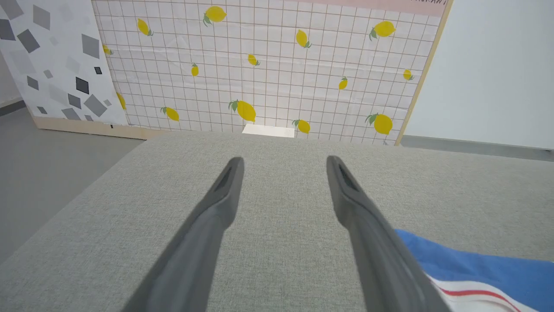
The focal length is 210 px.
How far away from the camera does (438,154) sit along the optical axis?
1.243ft

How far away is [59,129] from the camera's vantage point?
0.978m

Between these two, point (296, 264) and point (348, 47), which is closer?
point (296, 264)

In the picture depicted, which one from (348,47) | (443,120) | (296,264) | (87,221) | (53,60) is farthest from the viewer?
(443,120)

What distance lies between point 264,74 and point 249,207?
2.041 feet

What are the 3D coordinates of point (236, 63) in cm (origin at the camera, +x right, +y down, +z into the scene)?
(-13.9, -30.4, 75.7)

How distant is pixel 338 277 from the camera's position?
0.596 ft

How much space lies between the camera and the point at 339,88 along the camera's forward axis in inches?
30.36

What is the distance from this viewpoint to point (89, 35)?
739mm

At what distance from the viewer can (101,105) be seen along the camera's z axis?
2.923ft

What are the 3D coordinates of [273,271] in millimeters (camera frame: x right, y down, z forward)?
(-2, 107, 185)

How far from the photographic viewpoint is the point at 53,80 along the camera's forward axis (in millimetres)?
844

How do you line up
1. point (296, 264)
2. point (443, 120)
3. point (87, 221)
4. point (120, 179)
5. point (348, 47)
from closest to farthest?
point (296, 264) → point (87, 221) → point (120, 179) → point (348, 47) → point (443, 120)

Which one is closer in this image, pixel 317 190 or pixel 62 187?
pixel 317 190

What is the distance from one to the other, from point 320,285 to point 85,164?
3.316 ft

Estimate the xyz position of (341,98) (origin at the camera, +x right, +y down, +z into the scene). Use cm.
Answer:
(24.4, -18.8, 78.7)

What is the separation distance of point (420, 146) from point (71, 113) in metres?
1.623

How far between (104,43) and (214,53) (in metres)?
0.414

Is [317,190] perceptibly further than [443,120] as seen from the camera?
No

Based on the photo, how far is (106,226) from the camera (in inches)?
8.73

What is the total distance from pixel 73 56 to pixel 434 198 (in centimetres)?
118.3

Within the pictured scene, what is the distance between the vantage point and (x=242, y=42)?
0.718m

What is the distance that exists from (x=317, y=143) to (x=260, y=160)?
0.116m
